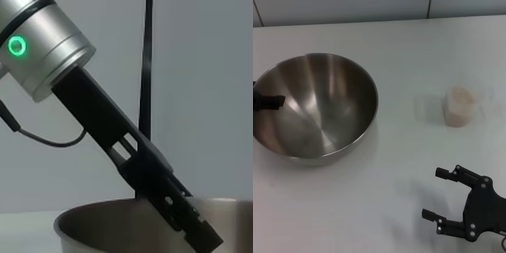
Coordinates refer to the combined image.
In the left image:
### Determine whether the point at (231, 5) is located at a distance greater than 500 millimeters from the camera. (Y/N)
Y

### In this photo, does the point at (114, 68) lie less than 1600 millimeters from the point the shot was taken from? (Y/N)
Y

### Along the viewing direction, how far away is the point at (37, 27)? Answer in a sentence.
Its depth is about 511 millimeters.

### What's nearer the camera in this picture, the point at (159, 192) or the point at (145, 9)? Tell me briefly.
Going with the point at (159, 192).

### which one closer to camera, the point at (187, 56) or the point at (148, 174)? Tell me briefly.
The point at (148, 174).

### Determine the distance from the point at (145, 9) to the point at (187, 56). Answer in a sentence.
It's about 102 millimeters.

